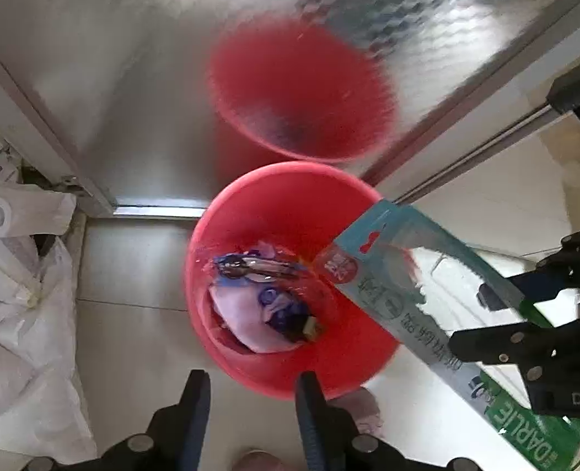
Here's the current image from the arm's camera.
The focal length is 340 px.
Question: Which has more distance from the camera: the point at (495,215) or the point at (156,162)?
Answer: I'd go with the point at (495,215).

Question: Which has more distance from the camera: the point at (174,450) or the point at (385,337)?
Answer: The point at (385,337) is deeper.

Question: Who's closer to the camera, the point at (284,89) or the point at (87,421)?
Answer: The point at (284,89), it seems.

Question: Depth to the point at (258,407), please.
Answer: About 0.440 metres.

